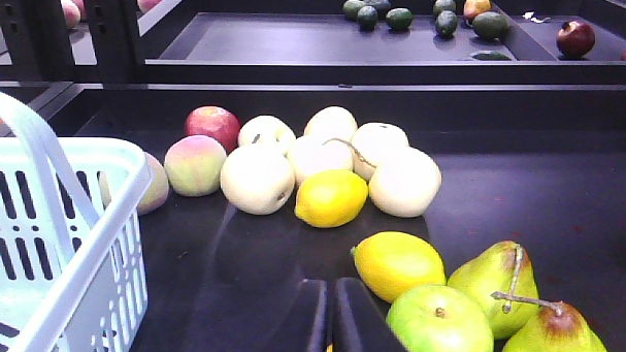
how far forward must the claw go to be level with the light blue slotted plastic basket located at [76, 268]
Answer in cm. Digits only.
14.8

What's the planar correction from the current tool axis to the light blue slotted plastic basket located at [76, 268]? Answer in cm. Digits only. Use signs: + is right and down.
[-13.7, 7.0]

